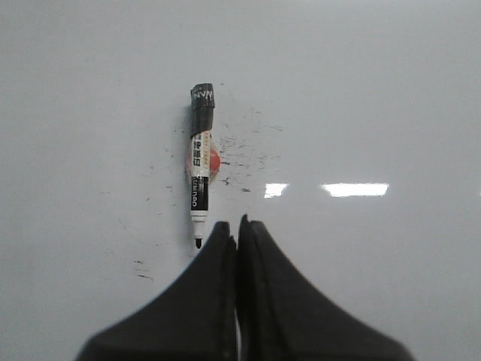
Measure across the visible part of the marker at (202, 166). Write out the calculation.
True size ≈ 13.1 cm
Edges: (202, 84), (202, 238)
Apparent size = 238 − 84 = 154 px
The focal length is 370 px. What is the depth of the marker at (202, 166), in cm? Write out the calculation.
Depth = focal length × true size ÷ apparent size = 370 × 13.1 ÷ 154 = 31.5 cm
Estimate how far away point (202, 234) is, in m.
0.312
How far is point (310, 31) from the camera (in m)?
0.354
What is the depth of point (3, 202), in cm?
33.0
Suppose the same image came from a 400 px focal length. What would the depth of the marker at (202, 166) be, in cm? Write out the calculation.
Depth = focal length × true size ÷ apparent size = 400 × 13.1 ÷ 154 = 34.0 cm
